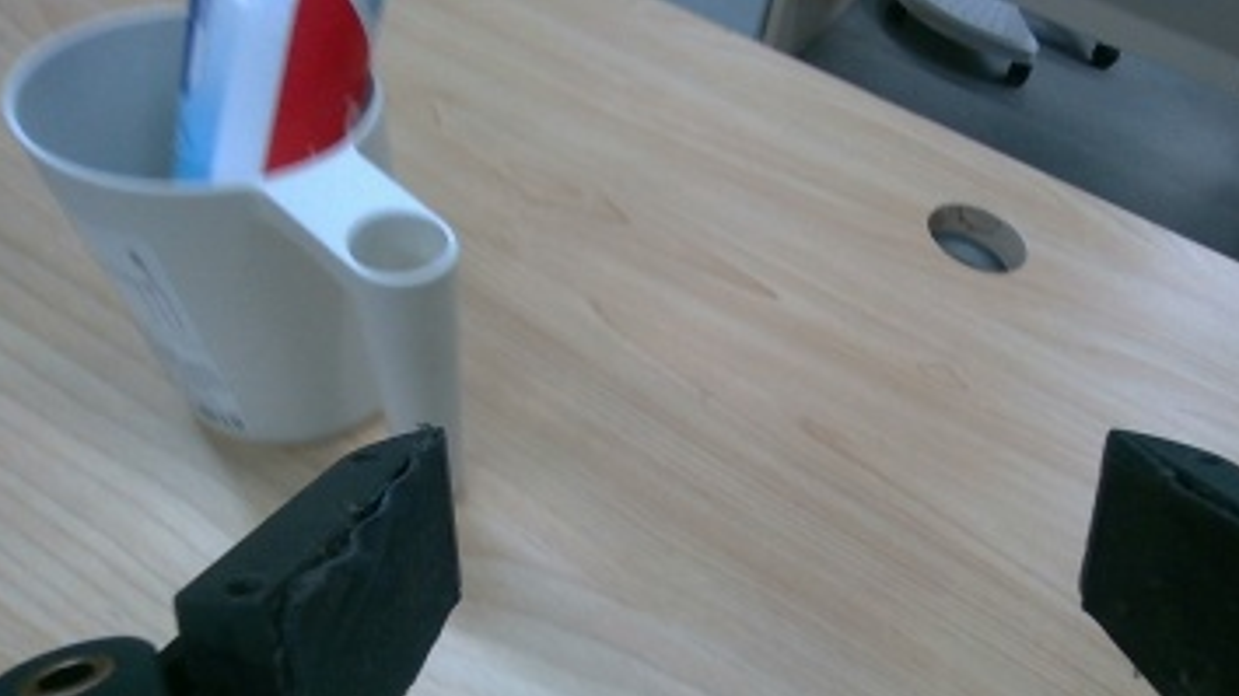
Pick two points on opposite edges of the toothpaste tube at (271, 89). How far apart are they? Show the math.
Physical size ≈ 4.2 cm
Edge pixels: (183, 89), (369, 89)
Size in pixels = 369 - 183 = 186 px
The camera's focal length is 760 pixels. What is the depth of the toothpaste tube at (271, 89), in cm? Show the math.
Depth = focal length * physical size / size in pixels = 760 * 4.2 / 186 = 17.2 cm
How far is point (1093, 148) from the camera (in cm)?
168.4
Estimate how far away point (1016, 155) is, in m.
1.61
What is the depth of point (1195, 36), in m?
1.19
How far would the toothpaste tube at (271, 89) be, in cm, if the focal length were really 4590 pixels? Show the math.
Depth = focal length * physical size / size in pixels = 4590 * 4.2 / 186 = 103.6 cm
